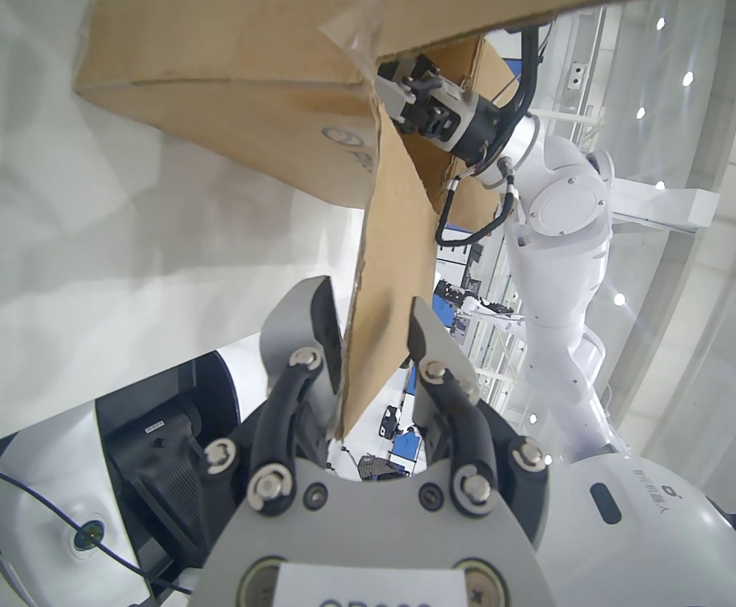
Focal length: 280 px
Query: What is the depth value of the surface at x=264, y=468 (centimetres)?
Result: 6.0 centimetres.
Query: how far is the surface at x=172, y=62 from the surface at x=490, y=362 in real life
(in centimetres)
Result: 728.1 centimetres.
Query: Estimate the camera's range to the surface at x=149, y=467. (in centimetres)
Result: 57.5 centimetres.
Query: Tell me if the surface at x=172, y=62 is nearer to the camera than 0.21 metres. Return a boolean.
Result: True
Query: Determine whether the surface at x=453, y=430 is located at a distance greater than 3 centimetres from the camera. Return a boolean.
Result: True
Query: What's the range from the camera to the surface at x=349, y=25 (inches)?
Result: 2.9 inches.
